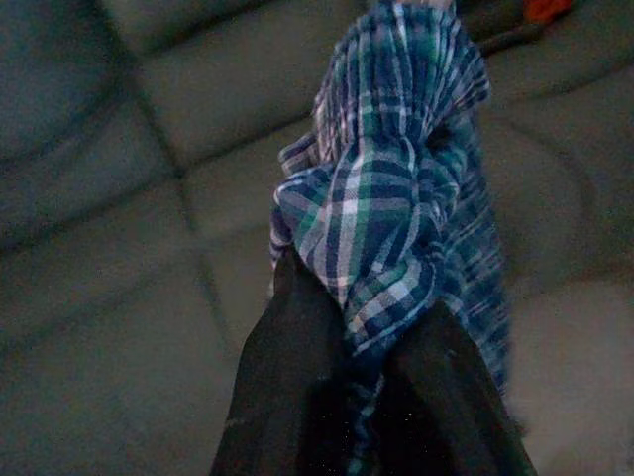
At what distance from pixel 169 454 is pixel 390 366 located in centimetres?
55.8

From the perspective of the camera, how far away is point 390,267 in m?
0.068

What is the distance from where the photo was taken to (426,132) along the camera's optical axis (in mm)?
91

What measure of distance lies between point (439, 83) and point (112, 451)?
1.842 feet

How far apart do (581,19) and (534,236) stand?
65.7cm

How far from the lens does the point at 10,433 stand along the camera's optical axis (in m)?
0.471

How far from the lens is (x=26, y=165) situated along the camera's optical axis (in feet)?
2.520

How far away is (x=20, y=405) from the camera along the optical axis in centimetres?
48.8

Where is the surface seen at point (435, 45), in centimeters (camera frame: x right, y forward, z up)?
(2.6, 9.0, 4.3)

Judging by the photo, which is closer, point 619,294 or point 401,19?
point 401,19

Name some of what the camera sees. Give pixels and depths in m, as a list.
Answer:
- cloth (395, 199): 0.072 m

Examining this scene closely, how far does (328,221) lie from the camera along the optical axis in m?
0.070

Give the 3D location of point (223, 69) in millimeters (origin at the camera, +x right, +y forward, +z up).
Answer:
(-205, 842, 352)

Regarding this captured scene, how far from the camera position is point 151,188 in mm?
830

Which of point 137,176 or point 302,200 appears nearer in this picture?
point 302,200

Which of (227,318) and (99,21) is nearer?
(227,318)

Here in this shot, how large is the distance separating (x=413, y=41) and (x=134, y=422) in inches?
21.05

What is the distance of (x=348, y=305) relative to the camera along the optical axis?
0.066 m
